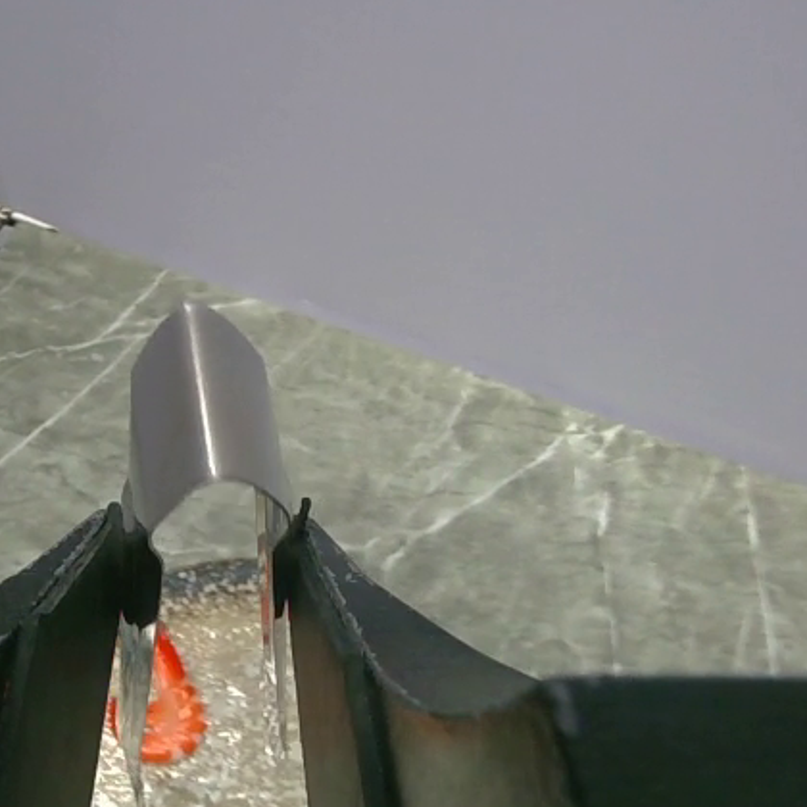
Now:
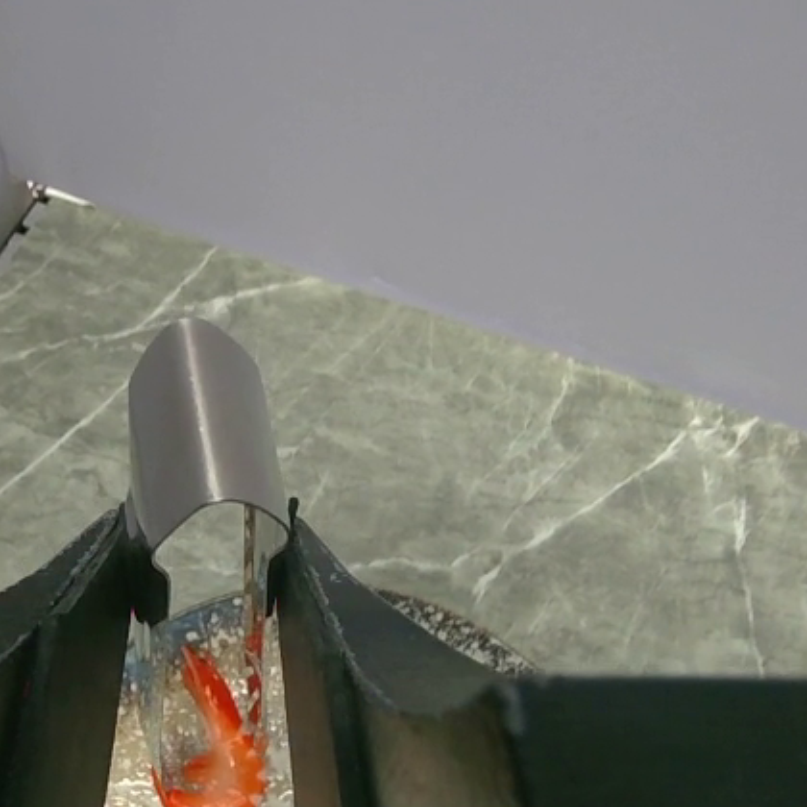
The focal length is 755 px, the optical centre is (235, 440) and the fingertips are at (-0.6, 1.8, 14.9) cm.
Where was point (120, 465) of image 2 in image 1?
[81, 460]
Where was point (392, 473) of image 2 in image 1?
[316, 469]
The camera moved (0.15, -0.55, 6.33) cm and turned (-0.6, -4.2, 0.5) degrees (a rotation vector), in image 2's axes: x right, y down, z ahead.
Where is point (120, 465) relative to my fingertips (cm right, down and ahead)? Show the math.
Same point in image 1: (81, 460)
Lens distortion: small
With the camera's turn undone = (81, 460) rotated by (0.6, 4.2, -0.5) degrees = (138, 453)
Shift in x = 138 − 120 = 18 px
Pixels from centre = 138 − 235 = -97 px
Depth = (focal length × move right − pixels from centre × move ahead) / shift = (755 × 0.15 − (-97) × 6.33) / 18 = (113.25 − (-614.01)) / 18 = 727.26 / 18 = 40.4 cm
Right of the camera = (x − centre x) × depth / focal length = (120 − 235) × 40.4 / 755 = -6.2 cm
Down from the camera = (y − centre y) × depth / focal length = (465 − 440) × 40.4 / 755 = 1.3 cm
From the fingertips = (right, down, depth) − fingertips = (-6.2, 1.3, 40.4) − (-0.6, 1.8, 14.9) = (-5.6, -0.5, 25.5) cm
Between the fingers? no
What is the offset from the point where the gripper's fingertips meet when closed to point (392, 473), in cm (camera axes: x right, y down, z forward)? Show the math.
Same point in image 1: (316, 469)
Lens distortion: small
With the camera's turn undone = (316, 469) rotated by (0.6, 4.2, -0.5) degrees = (373, 460)
Shift in x = 373 − 392 = -19 px
Pixels from centre = 373 − 235 = 138 px
Depth = (focal length × move right − pixels from centre × move ahead) / shift = (755 × 0.15 − 138 × 6.33) / (-19) = (113.25 − 873.54) / (-19) = -760.29 / (-19) = 40.0 cm
Right of the camera = (x − centre x) × depth / focal length = (392 − 235) × 40.0 / 755 = 8.3 cm
Down from the camera = (y − centre y) × depth / focal length = (473 − 440) × 40.0 / 755 = 1.7 cm
From the fingertips = (right, down, depth) − fingertips = (8.3, 1.7, 40.0) − (-0.6, 1.8, 14.9) = (8.9, -0.1, 25.1) cm
Between the fingers? no
